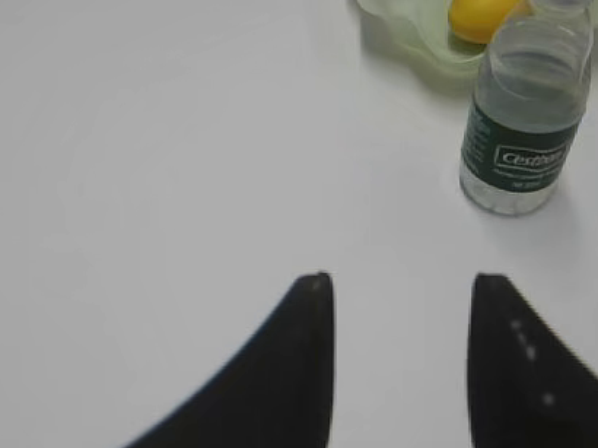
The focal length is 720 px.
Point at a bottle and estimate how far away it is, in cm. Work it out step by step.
Position in the image: (533, 83)
Opposite edges: (481, 64), (589, 90)
Span in the image = √((589 − 481)² + (90 − 64)²) = 111 px
Actual span ≈ 5.8 cm
Depth = focal length × actual span ÷ span in the image = 720 × 5.8 ÷ 111 = 37.6 cm
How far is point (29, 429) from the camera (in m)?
0.335
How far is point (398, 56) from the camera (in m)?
0.539
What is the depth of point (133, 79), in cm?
50.1
